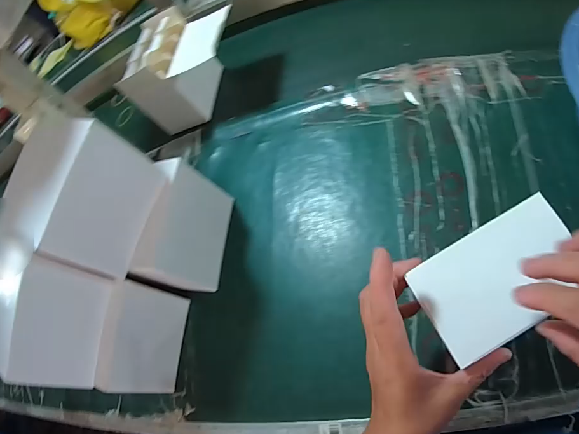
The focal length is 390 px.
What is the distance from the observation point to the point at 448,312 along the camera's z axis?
0.772 feet

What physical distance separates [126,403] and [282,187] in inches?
14.47

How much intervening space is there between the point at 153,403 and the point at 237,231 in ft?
0.825

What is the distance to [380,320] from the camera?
0.222m

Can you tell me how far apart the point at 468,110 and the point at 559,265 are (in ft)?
0.928

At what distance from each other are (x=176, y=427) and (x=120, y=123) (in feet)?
1.886

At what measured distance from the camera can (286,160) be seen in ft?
1.606

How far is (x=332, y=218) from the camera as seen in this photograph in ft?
1.390

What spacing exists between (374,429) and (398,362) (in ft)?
0.216

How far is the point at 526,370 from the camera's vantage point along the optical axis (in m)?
0.288

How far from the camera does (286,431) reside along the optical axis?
0.361 metres

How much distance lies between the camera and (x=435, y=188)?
1.283 feet

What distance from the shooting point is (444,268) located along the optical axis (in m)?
0.247

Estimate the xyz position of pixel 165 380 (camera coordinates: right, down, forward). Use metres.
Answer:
(-0.164, 0.187, 0.435)

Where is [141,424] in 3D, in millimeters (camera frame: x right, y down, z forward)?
(-221, 260, 451)

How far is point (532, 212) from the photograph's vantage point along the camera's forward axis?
234mm

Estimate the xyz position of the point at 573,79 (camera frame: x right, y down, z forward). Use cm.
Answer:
(24.2, -14.0, 27.1)
